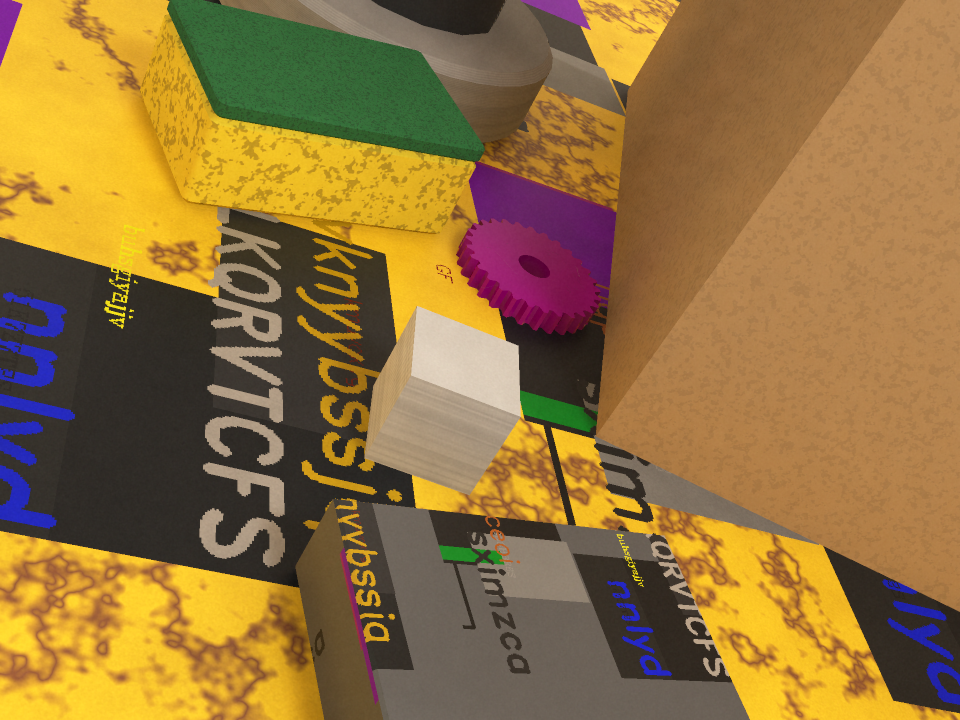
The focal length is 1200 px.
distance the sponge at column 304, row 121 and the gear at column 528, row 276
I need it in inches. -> approximately 3.8 in
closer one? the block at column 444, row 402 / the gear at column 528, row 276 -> the block
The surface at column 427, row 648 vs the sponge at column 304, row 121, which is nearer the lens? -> the surface at column 427, row 648
